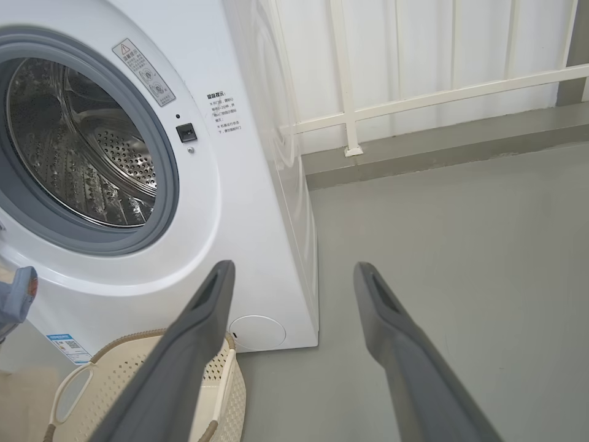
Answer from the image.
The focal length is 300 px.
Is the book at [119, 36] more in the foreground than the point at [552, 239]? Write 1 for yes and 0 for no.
There isn't a book in this view.

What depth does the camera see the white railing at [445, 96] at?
Roughly 108.9 cm from the viewpoint.

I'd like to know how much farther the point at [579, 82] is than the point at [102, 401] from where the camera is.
It's 57.4 cm farther away.

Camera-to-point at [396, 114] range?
Maybe 122.5 cm.

